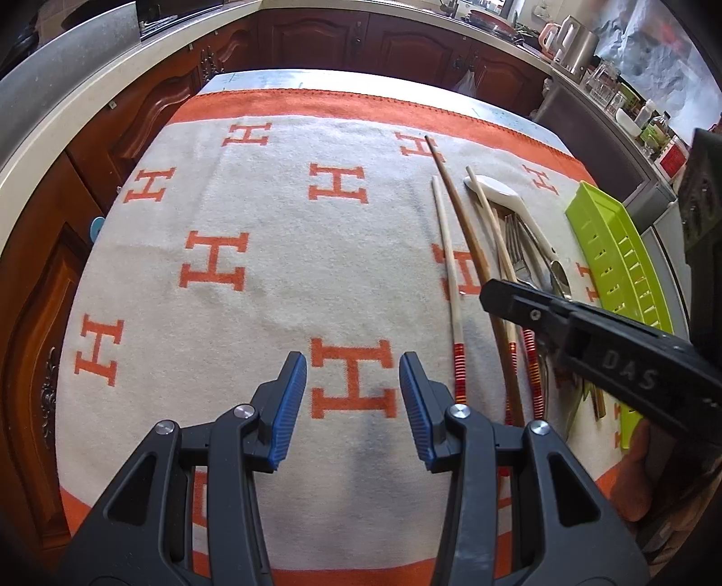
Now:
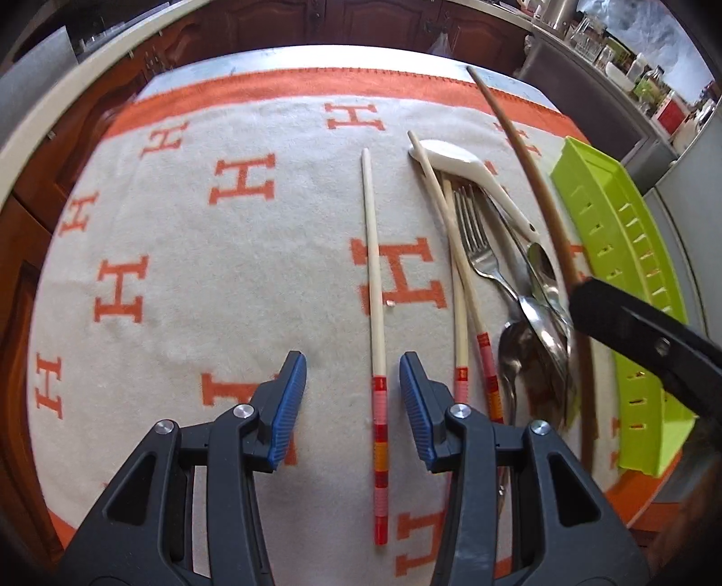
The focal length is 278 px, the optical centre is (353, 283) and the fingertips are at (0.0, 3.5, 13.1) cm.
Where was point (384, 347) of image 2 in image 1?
[462, 324]
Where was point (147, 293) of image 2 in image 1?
[250, 265]
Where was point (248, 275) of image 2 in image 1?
[354, 261]
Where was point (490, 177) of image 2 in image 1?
[525, 209]
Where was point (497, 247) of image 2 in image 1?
[529, 261]
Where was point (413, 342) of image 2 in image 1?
[478, 323]
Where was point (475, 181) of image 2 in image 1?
[514, 211]
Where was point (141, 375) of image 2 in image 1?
[241, 339]
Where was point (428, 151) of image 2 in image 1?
[481, 184]
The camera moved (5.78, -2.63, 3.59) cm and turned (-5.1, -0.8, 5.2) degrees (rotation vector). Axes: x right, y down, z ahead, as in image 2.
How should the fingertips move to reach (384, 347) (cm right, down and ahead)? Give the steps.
Match in image 1: (462, 324)
Lens distortion: too large to triangulate
Depth ≈ 13.3 cm
Right of the camera = (x − centre x) × depth / focal length = (384 − 353) × 13.3 / 278 = 1.5 cm
Down from the camera = (y − centre y) × depth / focal length = (347 − 283) × 13.3 / 278 = 3.1 cm
From the fingertips = (right, down, depth) − fingertips = (1.5, 3.1, 13.3) − (0.0, 3.5, 13.1) = (1.5, -0.4, 0.2) cm
Would closing now pinch that exact spot? yes
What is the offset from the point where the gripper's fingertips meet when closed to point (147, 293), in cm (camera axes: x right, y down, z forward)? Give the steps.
Match in image 1: (250, 265)
Lens distortion: too large to triangulate
Depth ≈ 13.2 cm
Right of the camera ≈ -12.3 cm
Down from the camera ≈ 0.6 cm
From the fingertips = (right, down, depth) − fingertips = (-12.3, 0.6, 13.2) − (0.0, 3.5, 13.1) = (-12.3, -2.9, 0.1) cm
Would closing now pinch that exact spot? no
